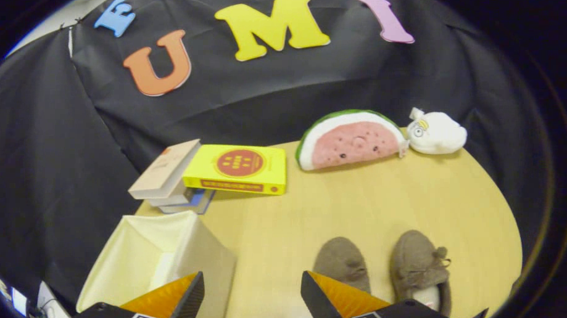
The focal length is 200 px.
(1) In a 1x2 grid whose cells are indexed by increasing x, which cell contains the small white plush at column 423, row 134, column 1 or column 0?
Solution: column 1
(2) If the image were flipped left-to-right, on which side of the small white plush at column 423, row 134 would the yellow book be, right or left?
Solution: right
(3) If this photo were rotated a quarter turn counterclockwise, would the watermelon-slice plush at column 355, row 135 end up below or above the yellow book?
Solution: above
